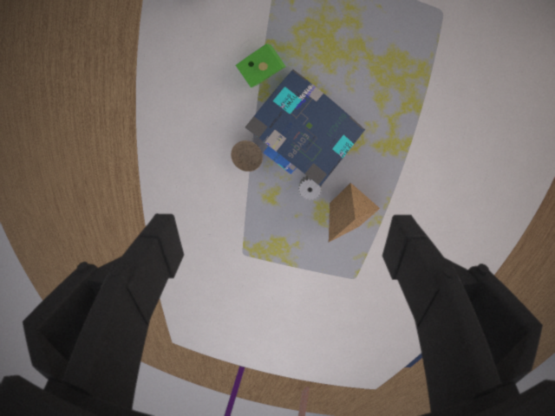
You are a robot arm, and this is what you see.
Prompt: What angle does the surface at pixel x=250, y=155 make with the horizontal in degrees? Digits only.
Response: 0

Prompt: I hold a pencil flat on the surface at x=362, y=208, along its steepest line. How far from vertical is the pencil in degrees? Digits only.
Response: 0

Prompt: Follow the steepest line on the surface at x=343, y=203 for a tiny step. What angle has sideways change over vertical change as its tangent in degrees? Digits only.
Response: 0

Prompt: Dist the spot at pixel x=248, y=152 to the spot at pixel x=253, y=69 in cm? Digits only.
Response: 15

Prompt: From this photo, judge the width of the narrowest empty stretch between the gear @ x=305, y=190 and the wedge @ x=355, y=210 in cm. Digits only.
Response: 3

